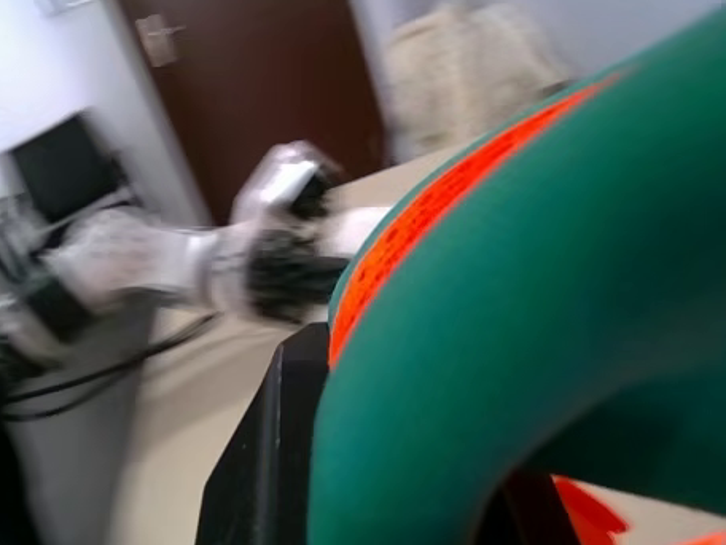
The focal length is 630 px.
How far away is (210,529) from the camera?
68 millimetres

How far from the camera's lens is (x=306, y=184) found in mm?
417

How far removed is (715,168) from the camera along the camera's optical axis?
54 mm

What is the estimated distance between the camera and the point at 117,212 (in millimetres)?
459

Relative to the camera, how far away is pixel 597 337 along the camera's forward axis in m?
0.055

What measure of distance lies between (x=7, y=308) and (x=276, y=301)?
0.645 ft

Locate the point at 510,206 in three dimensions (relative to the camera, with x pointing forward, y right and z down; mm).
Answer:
(56, 13, -6)

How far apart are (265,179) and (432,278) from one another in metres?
0.381

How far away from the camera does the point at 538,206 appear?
0.055 meters

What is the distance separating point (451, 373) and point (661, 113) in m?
0.028

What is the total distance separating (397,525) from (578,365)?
0.021m

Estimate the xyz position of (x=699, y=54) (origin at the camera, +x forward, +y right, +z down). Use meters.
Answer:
(0.057, 0.029, -0.019)

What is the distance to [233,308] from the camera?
0.429m

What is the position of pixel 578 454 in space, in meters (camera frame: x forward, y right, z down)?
(0.063, 0.021, 0.018)

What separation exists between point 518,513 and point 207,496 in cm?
3.6

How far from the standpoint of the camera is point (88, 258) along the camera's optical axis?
43.8 cm

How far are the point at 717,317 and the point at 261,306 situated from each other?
14.89 inches

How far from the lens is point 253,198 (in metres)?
0.421
